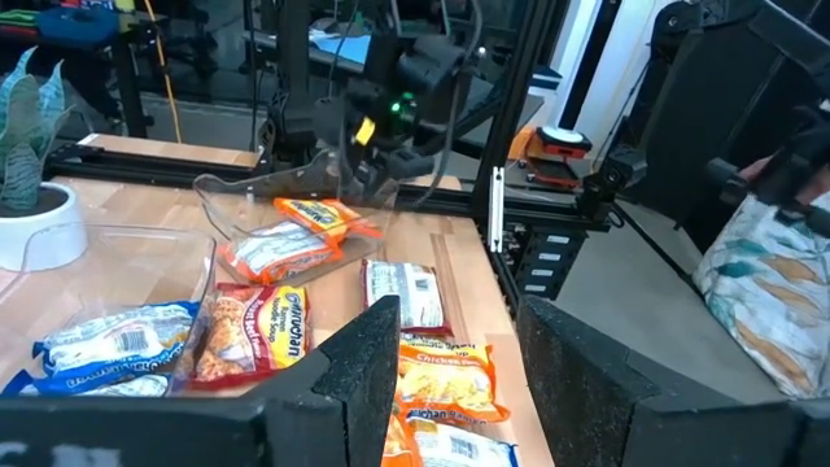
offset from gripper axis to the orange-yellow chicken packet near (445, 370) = 0.7 inches right, 8.8 inches down
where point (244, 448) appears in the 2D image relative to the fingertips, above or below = below
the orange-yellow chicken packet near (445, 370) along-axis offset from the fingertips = 10.5 inches
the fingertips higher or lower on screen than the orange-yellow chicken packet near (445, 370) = higher
